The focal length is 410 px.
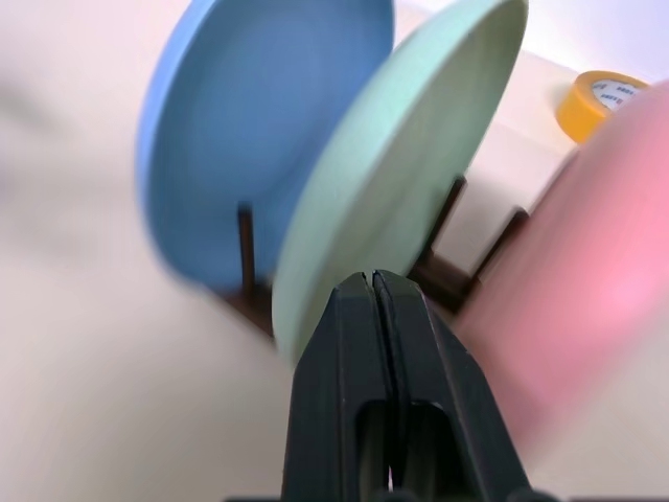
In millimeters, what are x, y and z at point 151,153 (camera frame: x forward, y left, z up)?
(132, 57, 32)

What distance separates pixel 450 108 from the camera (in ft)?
0.62

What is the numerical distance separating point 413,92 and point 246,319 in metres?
0.18

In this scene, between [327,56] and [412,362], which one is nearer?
[412,362]

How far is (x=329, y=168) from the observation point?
105 mm

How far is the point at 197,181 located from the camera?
0.19 m

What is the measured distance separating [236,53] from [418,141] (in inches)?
3.49

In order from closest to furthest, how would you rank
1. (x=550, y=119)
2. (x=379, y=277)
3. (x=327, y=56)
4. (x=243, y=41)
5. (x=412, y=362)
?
(x=412, y=362)
(x=379, y=277)
(x=243, y=41)
(x=327, y=56)
(x=550, y=119)

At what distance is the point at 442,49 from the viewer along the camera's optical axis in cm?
10.3

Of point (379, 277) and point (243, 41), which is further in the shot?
point (243, 41)

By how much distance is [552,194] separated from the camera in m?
0.15

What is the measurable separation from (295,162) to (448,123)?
0.305 ft

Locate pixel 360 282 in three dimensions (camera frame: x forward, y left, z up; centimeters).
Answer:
(8.6, -0.6, -0.6)

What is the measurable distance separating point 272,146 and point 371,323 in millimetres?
176

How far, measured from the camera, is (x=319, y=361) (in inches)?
2.62

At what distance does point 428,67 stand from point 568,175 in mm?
73

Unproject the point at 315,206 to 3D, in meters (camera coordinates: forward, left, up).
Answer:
(0.106, 0.004, 0.012)

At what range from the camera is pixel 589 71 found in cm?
45.5

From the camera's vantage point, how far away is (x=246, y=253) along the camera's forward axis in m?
0.21

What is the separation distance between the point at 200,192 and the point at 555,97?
455 millimetres

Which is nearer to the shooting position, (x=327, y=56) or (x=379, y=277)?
(x=379, y=277)

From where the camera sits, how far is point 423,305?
0.07 m

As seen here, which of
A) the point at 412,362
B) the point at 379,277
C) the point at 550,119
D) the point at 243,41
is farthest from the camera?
the point at 550,119
